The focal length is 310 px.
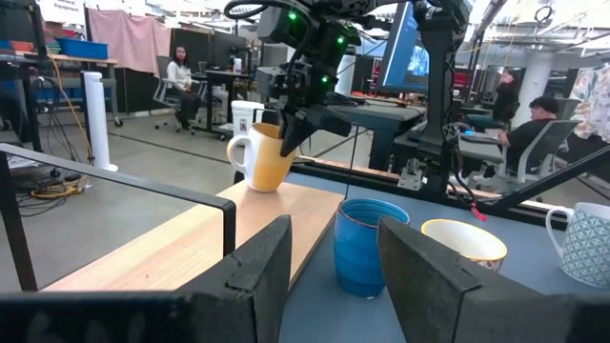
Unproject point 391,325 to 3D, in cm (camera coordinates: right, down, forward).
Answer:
(8.9, 16.1, 32.8)

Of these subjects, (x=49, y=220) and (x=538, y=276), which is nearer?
(x=538, y=276)

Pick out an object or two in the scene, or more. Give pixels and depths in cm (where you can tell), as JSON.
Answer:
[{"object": "rail", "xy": [128, 177]}, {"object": "white handle", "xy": [230, 153]}, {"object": "board", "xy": [285, 206], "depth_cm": 49.5}]

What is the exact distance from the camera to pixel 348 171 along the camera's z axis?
0.817 metres

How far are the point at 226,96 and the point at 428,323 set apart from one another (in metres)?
4.560

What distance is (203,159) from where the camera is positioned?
129.73 inches

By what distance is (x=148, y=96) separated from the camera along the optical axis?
4437 mm

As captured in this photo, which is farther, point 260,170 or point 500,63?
point 500,63

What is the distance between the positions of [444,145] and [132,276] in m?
0.607

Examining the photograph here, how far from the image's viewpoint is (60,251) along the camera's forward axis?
1644 millimetres

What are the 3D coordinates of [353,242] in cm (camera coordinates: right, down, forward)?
(5.1, 7.6, 34.5)

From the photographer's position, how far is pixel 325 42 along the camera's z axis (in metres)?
0.427

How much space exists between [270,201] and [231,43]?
13.616ft

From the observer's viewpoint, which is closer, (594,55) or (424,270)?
(424,270)

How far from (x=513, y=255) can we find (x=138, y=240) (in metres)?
0.565

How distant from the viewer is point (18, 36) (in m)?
2.330

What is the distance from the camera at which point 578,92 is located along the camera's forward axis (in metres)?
3.232

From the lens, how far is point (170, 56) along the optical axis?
389.1 centimetres
